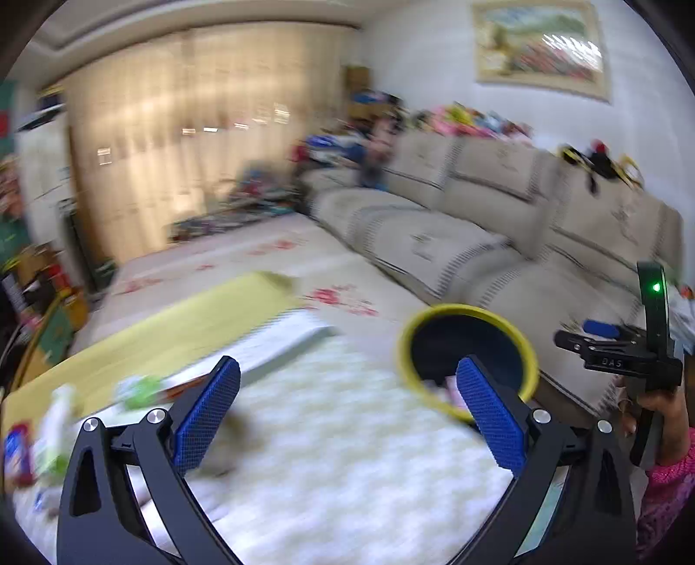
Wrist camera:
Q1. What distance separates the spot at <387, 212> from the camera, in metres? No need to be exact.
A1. roughly 1.54 m

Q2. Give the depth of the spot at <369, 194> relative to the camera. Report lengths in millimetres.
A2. roughly 1841 mm

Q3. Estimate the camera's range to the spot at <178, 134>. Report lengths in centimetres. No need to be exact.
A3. roughly 190 cm

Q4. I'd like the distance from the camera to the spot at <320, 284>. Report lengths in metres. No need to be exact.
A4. roughly 1.43 m

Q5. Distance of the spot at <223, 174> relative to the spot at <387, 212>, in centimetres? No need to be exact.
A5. roughly 185 cm

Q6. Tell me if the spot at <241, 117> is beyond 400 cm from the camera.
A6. nope

